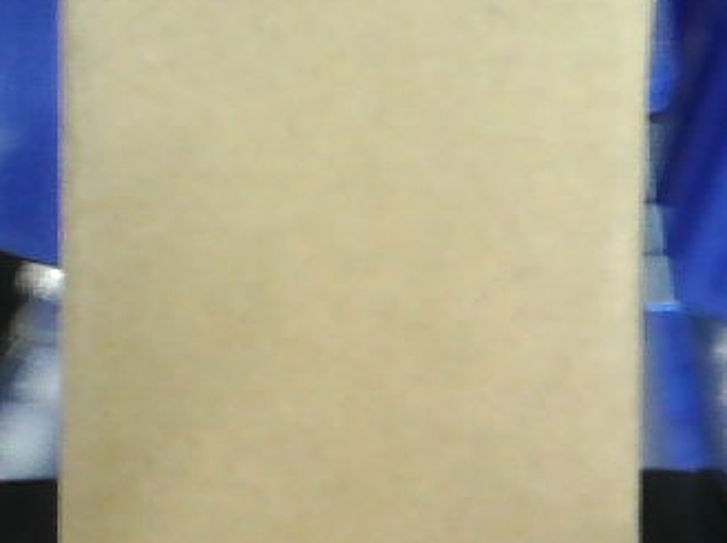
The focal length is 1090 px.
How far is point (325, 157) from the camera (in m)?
0.091
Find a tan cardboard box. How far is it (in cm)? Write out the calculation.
Position in the image: (356, 243)
Endpoints: (67, 284), (639, 284)
Size in the image = 639 - 67 = 572 px
Physical size ~ 4.8 cm
Depth = focal length * physical size / size in the image = 1090 * 4.8 / 572 = 9.1 cm
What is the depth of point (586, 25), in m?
0.091
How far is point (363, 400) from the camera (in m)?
0.091
